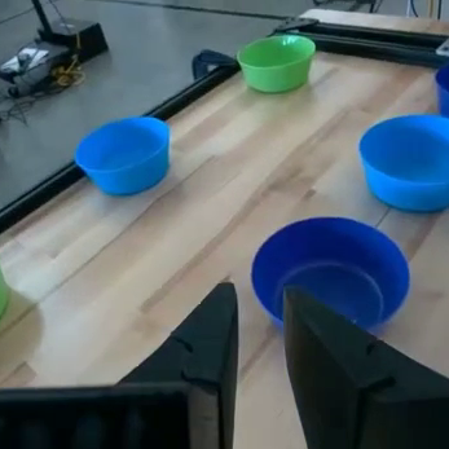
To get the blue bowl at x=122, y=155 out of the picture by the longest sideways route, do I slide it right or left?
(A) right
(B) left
A
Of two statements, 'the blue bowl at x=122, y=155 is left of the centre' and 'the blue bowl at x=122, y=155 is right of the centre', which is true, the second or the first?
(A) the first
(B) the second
A
